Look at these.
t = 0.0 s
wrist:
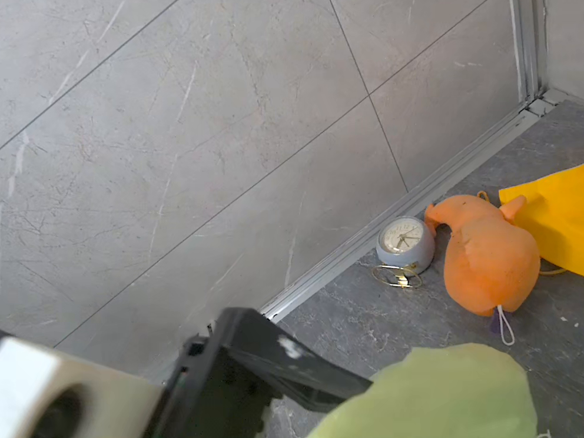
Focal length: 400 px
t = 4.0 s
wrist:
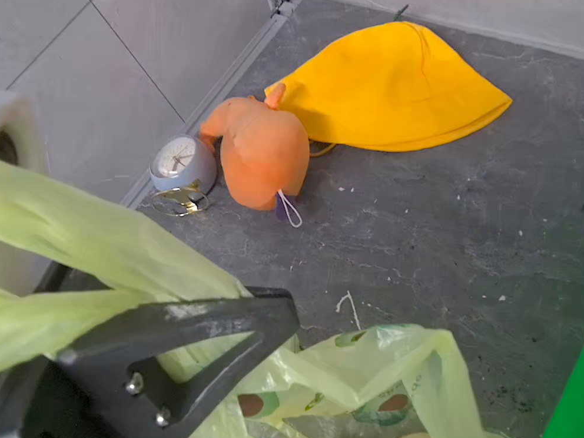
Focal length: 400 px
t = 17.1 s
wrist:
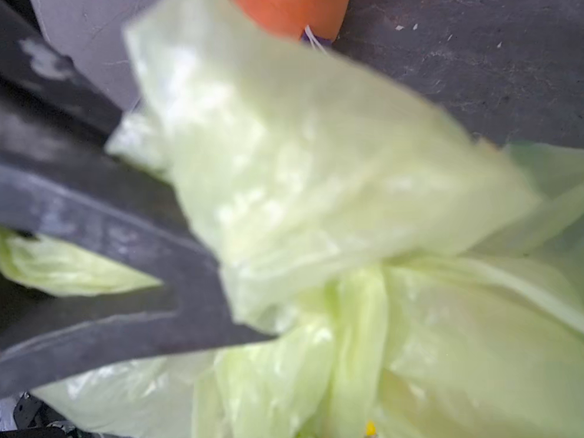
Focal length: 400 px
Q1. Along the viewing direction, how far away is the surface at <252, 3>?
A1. 13.2 inches

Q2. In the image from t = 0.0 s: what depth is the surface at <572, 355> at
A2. 16.7 inches

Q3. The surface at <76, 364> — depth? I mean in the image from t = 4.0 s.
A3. 5.1 inches

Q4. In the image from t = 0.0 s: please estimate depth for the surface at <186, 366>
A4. 6.2 inches

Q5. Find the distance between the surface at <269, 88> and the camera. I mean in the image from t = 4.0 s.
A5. 23.1 inches

